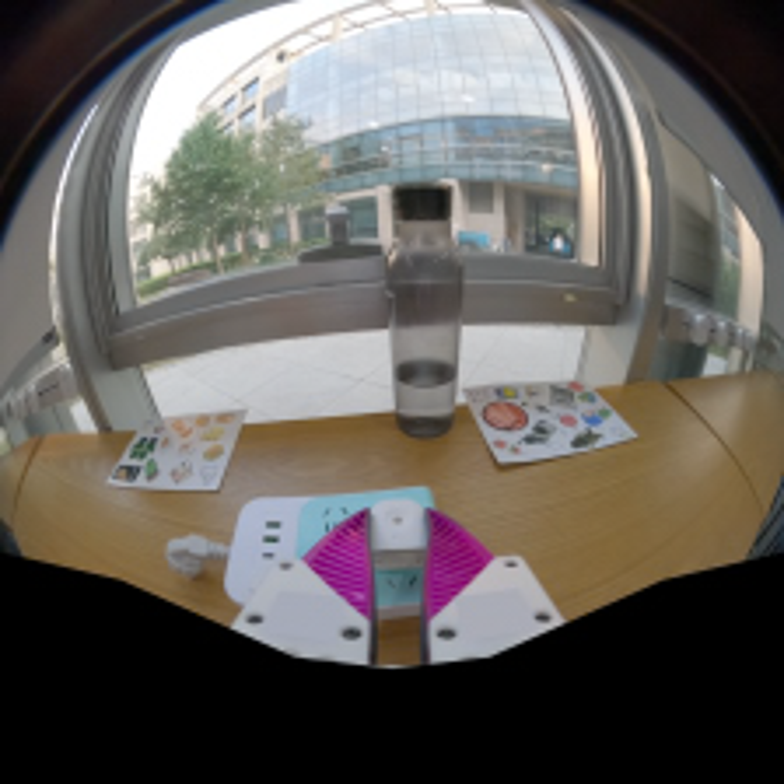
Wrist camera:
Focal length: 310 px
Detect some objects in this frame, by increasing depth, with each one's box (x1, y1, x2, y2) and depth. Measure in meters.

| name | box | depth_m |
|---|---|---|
| white power plug | [168, 536, 228, 578] | 0.164 |
| white and teal power strip | [224, 486, 434, 620] | 0.200 |
| clear water bottle | [388, 186, 462, 438] | 0.245 |
| sticker sheet | [108, 410, 245, 490] | 0.314 |
| sticker sheet | [462, 382, 637, 466] | 0.343 |

